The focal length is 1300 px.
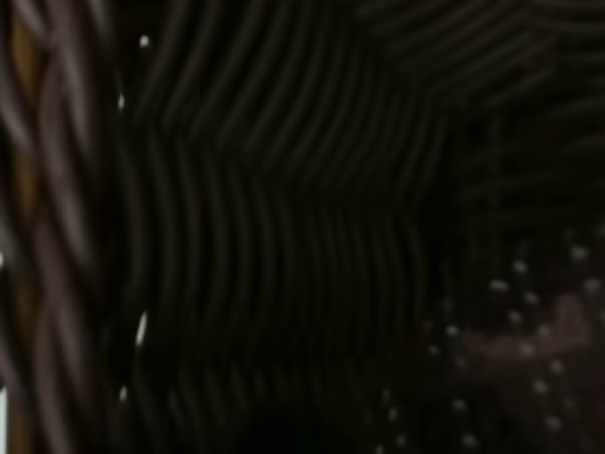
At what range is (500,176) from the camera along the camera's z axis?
0.183 m

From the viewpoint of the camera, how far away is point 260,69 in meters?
0.142

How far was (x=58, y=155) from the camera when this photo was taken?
0.350ft

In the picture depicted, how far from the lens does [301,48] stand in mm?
150

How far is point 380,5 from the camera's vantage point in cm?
16.0

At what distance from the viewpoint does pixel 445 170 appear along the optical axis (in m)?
0.185

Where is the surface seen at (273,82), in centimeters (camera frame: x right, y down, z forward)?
(-0.3, -1.6, 14.6)

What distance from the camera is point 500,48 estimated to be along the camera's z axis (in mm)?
173

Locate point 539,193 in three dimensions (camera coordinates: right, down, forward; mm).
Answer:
(33, -5, 183)

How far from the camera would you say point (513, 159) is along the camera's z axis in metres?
0.184

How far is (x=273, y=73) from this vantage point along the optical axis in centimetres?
14.6
